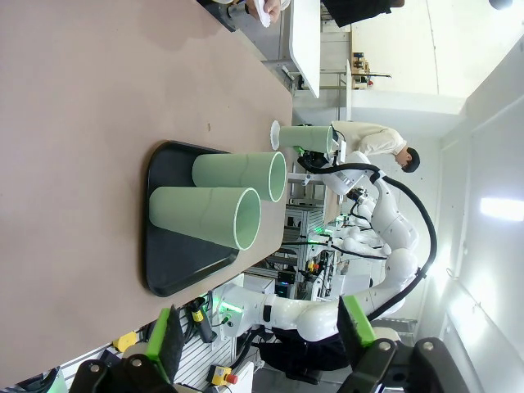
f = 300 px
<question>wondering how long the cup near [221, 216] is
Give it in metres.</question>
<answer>Around 0.170 meters.</answer>
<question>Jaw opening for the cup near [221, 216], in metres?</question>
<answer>Around 0.071 meters.</answer>
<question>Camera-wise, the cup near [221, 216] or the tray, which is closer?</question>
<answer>The cup.</answer>
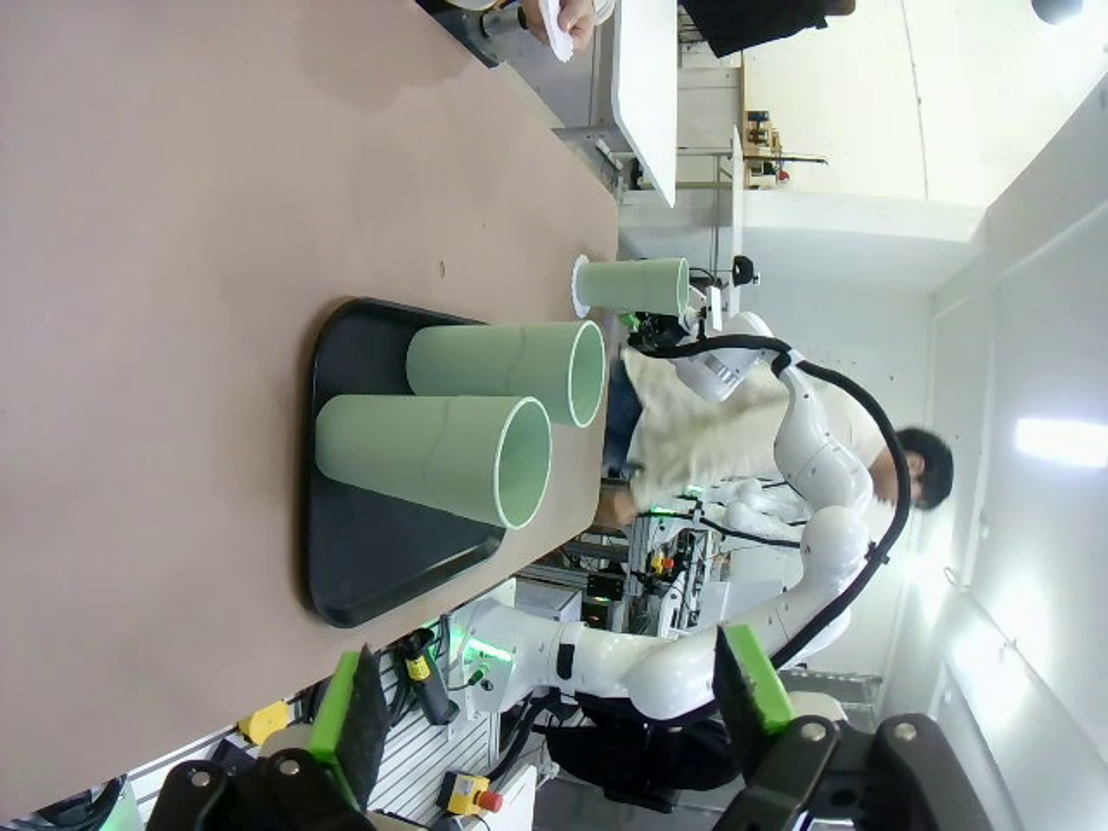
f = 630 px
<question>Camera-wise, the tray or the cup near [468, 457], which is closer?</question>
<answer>The cup.</answer>
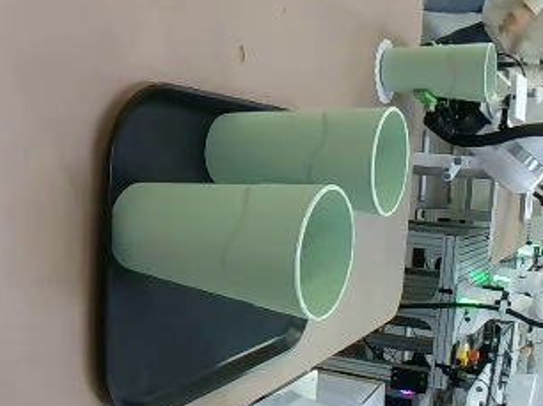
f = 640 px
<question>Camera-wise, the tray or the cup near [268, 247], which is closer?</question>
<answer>The cup.</answer>
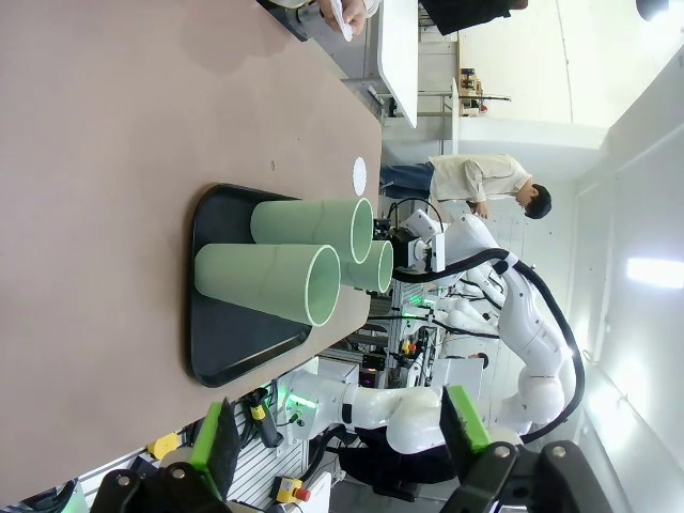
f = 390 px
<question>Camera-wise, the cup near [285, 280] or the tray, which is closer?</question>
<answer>The cup.</answer>
